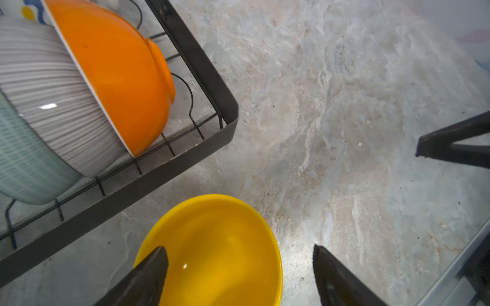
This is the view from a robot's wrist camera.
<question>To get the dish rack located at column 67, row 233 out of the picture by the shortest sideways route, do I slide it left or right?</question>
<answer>left</answer>
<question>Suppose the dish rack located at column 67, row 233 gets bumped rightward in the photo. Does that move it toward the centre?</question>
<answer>yes</answer>
